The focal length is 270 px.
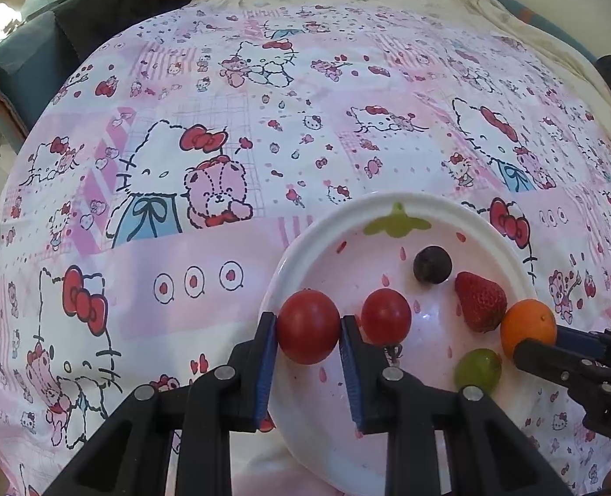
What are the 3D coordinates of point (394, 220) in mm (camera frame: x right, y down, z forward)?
(61, -19, 178)

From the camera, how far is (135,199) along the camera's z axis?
16.2cm

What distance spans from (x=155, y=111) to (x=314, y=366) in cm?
26.6

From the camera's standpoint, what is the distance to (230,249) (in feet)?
0.520

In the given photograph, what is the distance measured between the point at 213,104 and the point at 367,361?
0.826ft

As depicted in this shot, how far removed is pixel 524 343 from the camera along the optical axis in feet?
0.359

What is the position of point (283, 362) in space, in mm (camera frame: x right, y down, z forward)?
(-12, 60, 132)

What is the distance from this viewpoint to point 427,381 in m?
0.146

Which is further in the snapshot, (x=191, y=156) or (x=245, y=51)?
(x=245, y=51)

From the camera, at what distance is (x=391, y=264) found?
17.7cm

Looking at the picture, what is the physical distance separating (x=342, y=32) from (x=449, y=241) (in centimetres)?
37.5

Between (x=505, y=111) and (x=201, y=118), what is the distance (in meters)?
0.376

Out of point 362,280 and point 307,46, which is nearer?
point 362,280

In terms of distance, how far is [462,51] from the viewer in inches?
13.23

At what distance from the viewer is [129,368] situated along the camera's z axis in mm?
127

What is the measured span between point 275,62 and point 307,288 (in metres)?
0.277

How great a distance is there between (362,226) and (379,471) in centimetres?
15.3

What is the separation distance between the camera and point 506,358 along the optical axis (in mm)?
140

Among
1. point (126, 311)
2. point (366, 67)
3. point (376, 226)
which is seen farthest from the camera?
point (366, 67)

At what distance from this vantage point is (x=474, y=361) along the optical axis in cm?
13.3

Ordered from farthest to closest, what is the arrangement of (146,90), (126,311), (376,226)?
1. (146,90)
2. (376,226)
3. (126,311)

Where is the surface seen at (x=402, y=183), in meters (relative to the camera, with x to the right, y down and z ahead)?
(0.073, -0.049, 0.192)

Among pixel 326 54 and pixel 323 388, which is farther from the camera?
pixel 326 54
